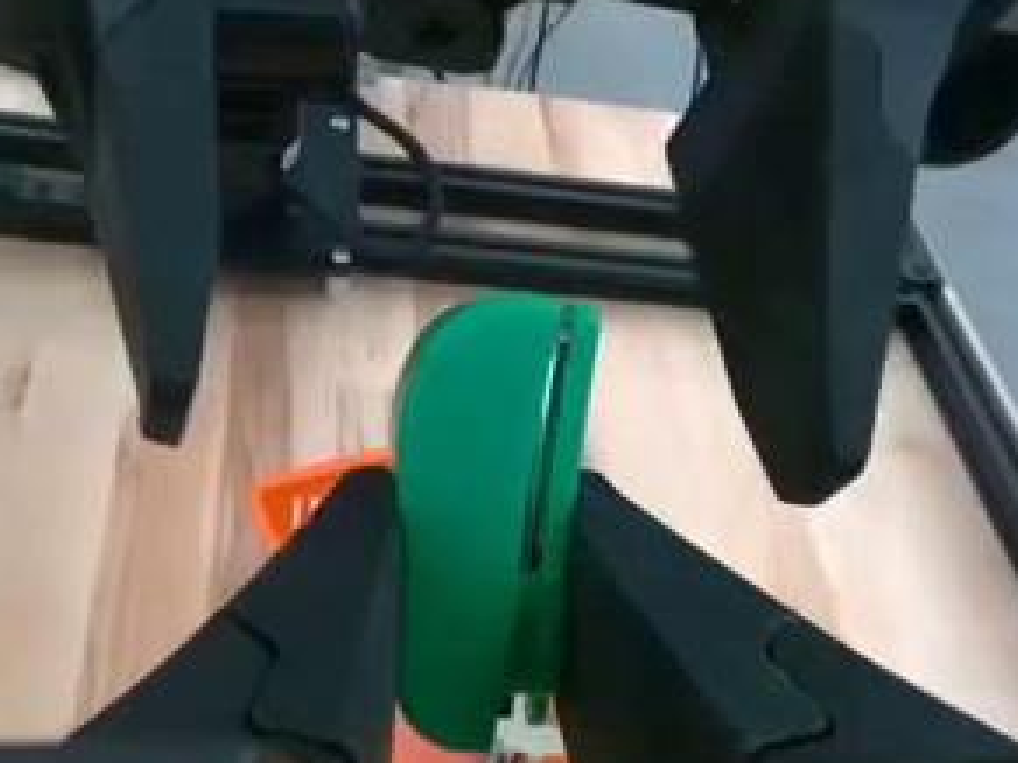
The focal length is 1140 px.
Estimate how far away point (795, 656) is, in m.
0.068
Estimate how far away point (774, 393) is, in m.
0.120
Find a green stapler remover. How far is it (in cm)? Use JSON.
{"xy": [488, 523], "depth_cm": 9.5}
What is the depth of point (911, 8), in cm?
12.8
